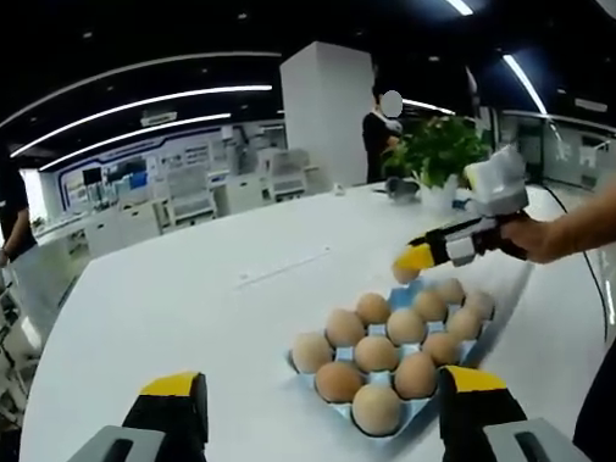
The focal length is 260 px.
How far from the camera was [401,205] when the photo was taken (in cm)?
90.7

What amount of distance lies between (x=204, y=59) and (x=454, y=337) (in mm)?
4281

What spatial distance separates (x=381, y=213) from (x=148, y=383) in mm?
781

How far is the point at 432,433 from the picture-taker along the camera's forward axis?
15.7 cm

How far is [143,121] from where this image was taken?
483.4 cm

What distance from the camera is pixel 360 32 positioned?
2832 millimetres

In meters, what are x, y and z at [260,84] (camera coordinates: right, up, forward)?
(-0.968, 2.949, 4.556)

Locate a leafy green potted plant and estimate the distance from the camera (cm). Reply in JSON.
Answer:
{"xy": [439, 151], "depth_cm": 72.0}

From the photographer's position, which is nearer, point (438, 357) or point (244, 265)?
point (438, 357)

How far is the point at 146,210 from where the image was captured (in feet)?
6.955

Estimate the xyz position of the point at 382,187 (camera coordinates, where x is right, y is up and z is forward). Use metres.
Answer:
(0.387, 0.235, 1.311)

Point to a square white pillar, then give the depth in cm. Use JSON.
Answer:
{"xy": [323, 109], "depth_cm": 306.9}

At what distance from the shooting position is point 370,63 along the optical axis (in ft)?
10.849

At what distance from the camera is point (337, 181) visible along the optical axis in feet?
10.863

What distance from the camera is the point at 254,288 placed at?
1.485 feet

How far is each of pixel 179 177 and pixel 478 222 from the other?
8.079 feet

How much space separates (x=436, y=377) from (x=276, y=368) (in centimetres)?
17.5

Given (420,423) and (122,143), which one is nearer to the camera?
(420,423)

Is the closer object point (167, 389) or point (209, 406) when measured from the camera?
point (167, 389)
